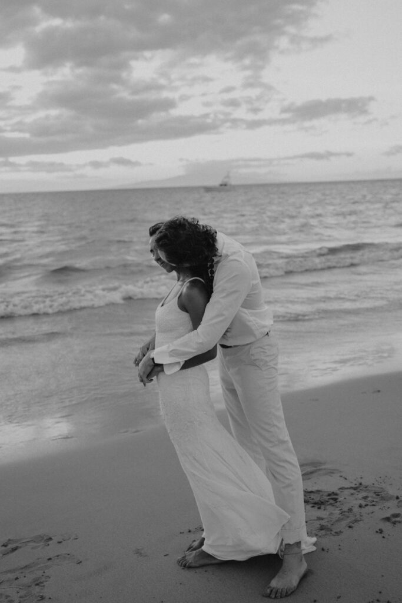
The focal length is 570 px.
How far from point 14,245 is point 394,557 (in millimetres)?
29048

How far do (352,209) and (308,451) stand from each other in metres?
52.5

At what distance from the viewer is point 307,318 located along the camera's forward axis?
1077cm

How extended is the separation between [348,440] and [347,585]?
6.48 feet

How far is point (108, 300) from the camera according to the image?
13.8 meters

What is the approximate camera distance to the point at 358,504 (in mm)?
3695

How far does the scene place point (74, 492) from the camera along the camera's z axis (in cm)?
429

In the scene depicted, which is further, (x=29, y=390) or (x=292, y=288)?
(x=292, y=288)

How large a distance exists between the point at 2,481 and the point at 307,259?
16989mm

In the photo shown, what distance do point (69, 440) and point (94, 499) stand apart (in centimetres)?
133

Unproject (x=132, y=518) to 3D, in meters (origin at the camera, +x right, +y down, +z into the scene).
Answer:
(-0.46, 1.45, 3.81)

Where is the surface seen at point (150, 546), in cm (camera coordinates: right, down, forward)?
(-30, 148, 345)

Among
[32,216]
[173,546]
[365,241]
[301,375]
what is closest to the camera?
[173,546]

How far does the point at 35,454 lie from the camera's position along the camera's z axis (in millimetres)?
5031

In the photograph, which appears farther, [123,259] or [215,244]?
[123,259]

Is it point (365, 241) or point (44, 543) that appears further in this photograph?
point (365, 241)

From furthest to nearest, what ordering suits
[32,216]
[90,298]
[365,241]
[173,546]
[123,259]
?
[32,216]
[365,241]
[123,259]
[90,298]
[173,546]

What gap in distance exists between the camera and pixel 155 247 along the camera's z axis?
9.75 feet

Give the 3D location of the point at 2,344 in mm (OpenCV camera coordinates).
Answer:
(-3467, 744, 9922)

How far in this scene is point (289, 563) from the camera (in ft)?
9.87

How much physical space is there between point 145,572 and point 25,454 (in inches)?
88.9

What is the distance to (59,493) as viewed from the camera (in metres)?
4.30

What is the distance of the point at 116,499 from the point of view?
13.5 feet
